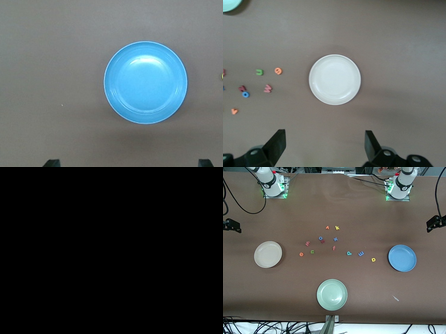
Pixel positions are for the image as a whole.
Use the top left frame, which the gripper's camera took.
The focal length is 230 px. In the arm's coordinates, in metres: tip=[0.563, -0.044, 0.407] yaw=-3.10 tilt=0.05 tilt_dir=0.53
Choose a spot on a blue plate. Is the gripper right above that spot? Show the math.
Blue plate: pixel (146, 83)
Spot straight below the gripper: (148, 83)
Gap right in the image ≈ -0.004 m
Gap up in the image ≈ -0.002 m
Image right, in the arm's axes = (cos(yaw), sin(yaw)) = (cos(-3.10), sin(-3.10)) = (-0.999, -0.042)
Image up, in the arm's axes = (-sin(yaw), cos(yaw)) = (0.042, -0.999)
Move = gap right × image right + gap up × image up = -0.004 × (-0.999, -0.042) + (-0.002) × (0.042, -0.999) = (0.004, 0.002) m
Goal = tip + move = (0.563, -0.044) + (0.004, 0.002) = (0.567, -0.042) m
Distance to move = √(0.004² + 0.002²) = 0.004 m
Lined up (within 0.02 m)? 0.004 < 0.02, so yes
